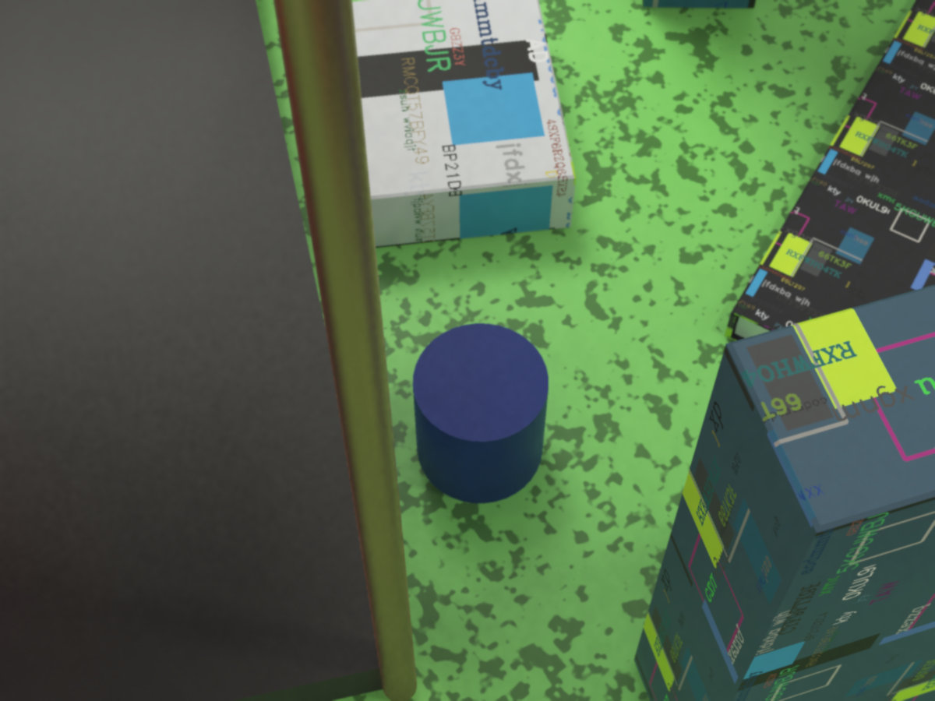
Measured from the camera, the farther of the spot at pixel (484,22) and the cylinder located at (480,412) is the spot at pixel (484,22).
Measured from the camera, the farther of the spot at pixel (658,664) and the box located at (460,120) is the box located at (460,120).
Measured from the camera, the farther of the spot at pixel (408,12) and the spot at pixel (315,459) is the spot at pixel (408,12).
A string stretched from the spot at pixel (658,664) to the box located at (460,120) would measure nineteen centimetres.
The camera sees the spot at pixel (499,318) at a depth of forty-seven centimetres.
